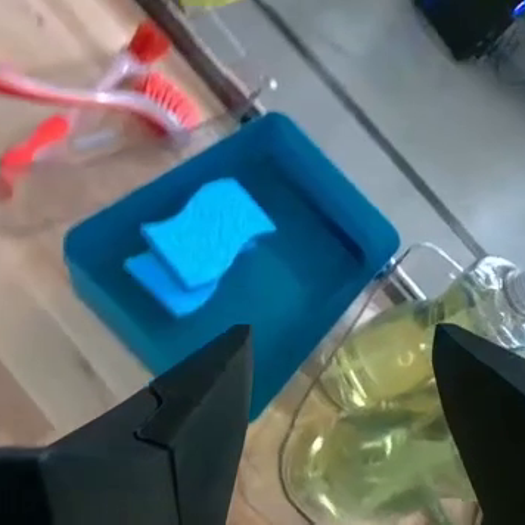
the sponge at (196, 239) width across: 63 mm
range to the sponge at (196, 239): 401 mm
